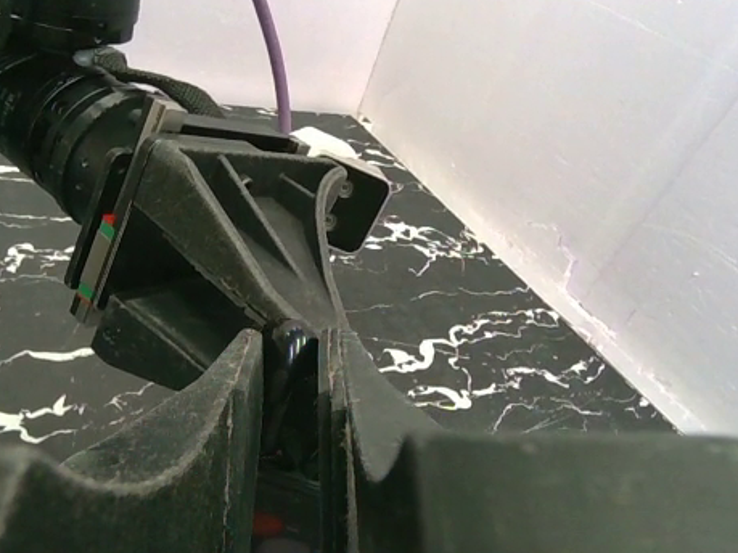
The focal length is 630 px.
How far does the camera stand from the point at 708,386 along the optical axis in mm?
521

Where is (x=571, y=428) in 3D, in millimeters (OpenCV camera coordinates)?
(143, 108, 459)

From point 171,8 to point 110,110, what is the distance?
0.470m

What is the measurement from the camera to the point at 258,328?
0.167m

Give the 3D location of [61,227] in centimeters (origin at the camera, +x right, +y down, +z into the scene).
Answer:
(-21.6, -3.4, 42.9)

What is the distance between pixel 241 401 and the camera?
3.79 inches

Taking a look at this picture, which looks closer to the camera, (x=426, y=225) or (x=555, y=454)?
(x=555, y=454)

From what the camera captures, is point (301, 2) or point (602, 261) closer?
point (602, 261)

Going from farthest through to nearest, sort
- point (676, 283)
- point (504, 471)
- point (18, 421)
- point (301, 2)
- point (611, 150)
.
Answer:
point (301, 2) → point (611, 150) → point (676, 283) → point (18, 421) → point (504, 471)

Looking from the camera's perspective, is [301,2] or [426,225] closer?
[426,225]

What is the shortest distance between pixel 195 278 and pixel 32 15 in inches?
4.38

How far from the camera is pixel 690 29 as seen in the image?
20.12 inches

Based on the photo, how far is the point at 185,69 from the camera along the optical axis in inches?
26.47

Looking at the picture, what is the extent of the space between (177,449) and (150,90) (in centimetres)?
21.1

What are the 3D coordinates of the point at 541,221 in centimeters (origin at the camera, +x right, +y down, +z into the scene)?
(16.9, -5.5, 63.4)

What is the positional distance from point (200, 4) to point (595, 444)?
0.695 metres

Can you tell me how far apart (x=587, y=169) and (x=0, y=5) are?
0.503 meters

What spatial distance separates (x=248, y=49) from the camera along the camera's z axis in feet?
2.294

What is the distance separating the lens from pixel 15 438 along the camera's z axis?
0.295 meters

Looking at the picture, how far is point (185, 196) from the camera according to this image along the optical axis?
0.564 ft

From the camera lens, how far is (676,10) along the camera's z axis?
0.518 meters

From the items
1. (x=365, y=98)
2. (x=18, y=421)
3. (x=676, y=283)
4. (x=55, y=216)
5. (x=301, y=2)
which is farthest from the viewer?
(x=365, y=98)

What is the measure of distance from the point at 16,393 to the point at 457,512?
0.341m
